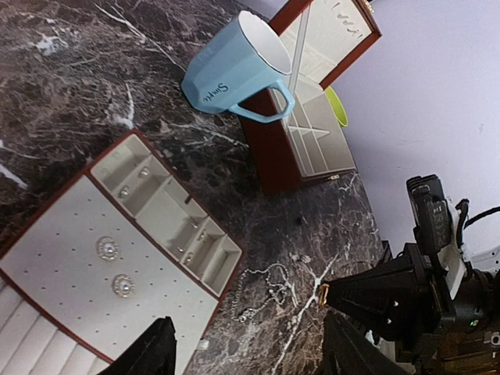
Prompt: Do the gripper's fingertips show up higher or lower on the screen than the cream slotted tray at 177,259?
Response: lower

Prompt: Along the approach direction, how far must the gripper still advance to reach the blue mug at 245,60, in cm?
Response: 19.1 cm

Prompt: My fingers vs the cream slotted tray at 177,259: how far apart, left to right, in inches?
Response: 2.2 in to the left

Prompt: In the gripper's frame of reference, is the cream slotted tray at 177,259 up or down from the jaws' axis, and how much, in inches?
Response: 1.8 in down

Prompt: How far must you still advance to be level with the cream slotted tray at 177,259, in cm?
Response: 9.9 cm

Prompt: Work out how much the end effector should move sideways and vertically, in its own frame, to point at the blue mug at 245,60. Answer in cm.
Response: 0.2 cm to the left, 10.2 cm up

